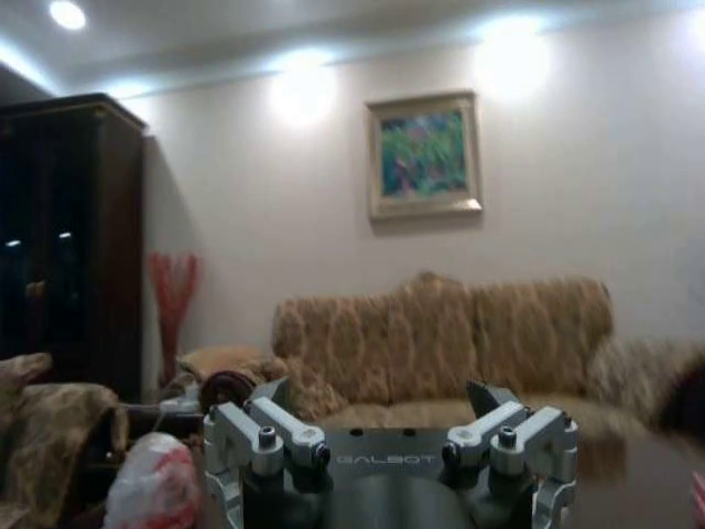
(1) Report the depth value at the spot at pixel x=141, y=31. Tell me briefly.
Solution: Its depth is about 2.64 m.
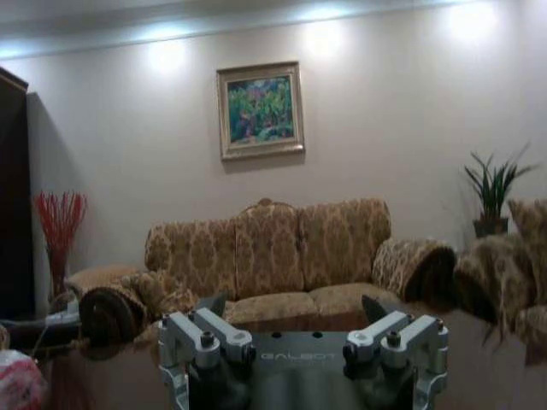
(2) Report the depth value at the spot at pixel x=200, y=284. Tell me briefly.
Solution: Its depth is about 2.14 m.
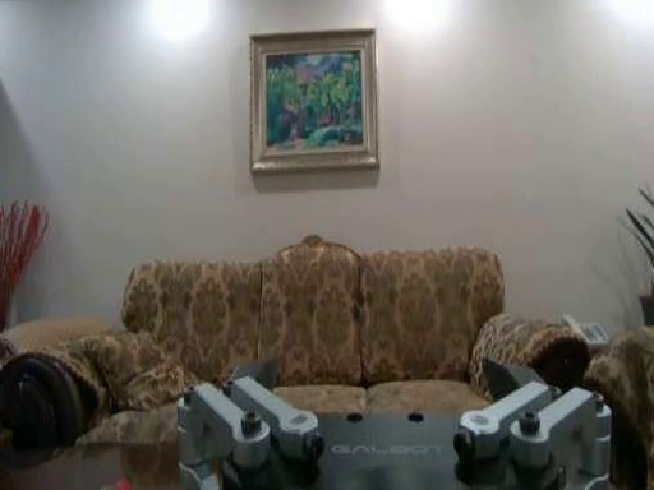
(3) Report the depth value at the spot at pixel x=119, y=153. Tell me briefly.
Solution: Its depth is about 2.63 m.
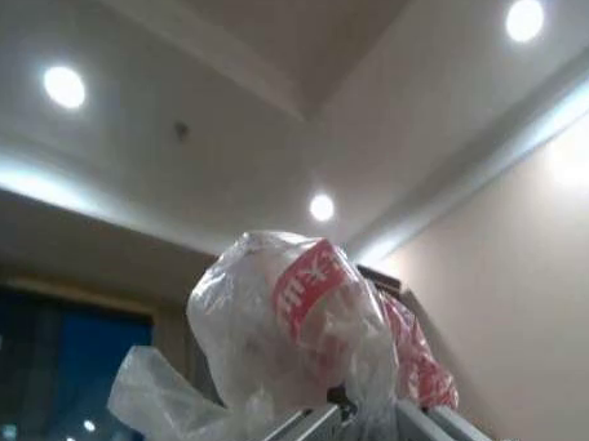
(4) Report the depth value at the spot at pixel x=376, y=236. Tell me briefly.
Solution: Its depth is about 3.14 m.
